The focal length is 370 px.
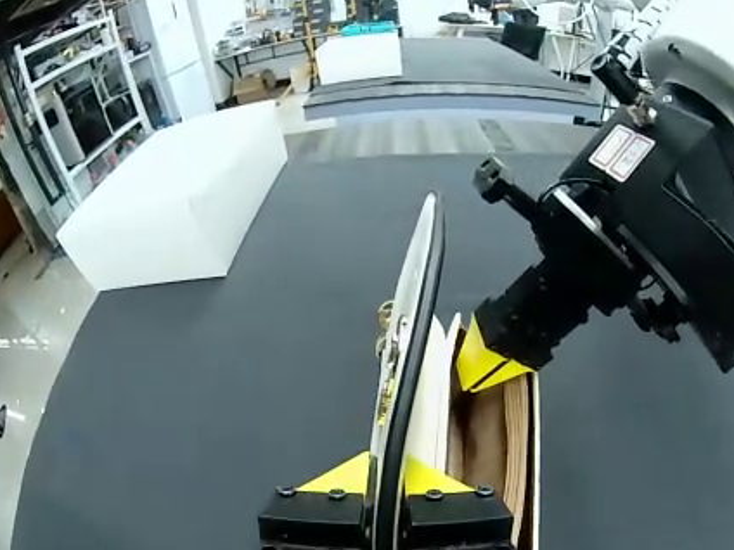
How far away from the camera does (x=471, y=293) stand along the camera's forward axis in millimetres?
430

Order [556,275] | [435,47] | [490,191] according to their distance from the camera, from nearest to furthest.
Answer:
[490,191] < [556,275] < [435,47]

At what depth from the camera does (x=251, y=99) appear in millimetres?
4478

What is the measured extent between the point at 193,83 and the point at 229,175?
174.81 inches

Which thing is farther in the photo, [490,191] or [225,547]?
[225,547]

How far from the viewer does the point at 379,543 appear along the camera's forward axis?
0.080 m

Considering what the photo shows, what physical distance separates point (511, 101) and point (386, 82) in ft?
1.488

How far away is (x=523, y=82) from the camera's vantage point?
117.6 centimetres

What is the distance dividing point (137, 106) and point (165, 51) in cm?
97.3

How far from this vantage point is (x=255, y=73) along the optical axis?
14.679ft

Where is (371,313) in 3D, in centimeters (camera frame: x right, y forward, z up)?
(0.5, 42.4, -4.5)

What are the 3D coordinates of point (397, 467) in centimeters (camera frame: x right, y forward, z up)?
(0.8, 9.0, -5.2)

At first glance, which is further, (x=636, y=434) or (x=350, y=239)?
(x=350, y=239)

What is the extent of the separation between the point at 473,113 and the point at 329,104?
0.464 m

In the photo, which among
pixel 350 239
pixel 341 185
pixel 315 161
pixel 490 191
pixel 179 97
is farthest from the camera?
pixel 179 97

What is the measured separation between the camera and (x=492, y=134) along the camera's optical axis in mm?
788

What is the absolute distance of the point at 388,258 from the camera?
0.493 m

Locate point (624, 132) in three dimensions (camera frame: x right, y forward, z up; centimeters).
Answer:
(11.1, 12.4, 6.8)

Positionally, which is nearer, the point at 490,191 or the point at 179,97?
the point at 490,191

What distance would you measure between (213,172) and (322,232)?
0.191 m

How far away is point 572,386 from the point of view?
32.0cm

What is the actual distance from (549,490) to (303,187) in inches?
24.38

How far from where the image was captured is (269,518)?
69mm
